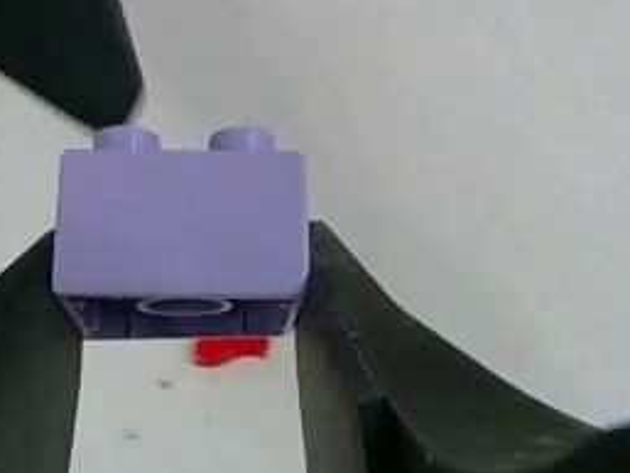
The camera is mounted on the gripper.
Operator: I want to know how far the spot at pixel column 113, row 390 is from the camera. (Unit: inches) Just the number.
Robot: 17.2
Operator: what depth is the spot at pixel column 484, row 145 at
(Unit: inches) Just the number.
Robot: 19.9
Operator: The spot at pixel column 261, row 91 and the spot at pixel column 484, row 145: distance in inches? Just the number.
Robot: 4.7
Operator: Find the distance between the spot at pixel column 99, row 400 and the spot at pixel column 113, row 390. (Unit: inches) Just the number.
Robot: 0.3
Operator: From the camera, how far is the spot at pixel column 99, row 400 in inches? Just the number.
Robot: 17.1
Operator: The spot at pixel column 1, row 6 nearer to the lens than the spot at pixel column 261, row 91?
Robot: yes
Operator: Give me the range from the camera to the spot at pixel column 395, row 35. (Unit: inches) Just the number.
Robot: 21.1
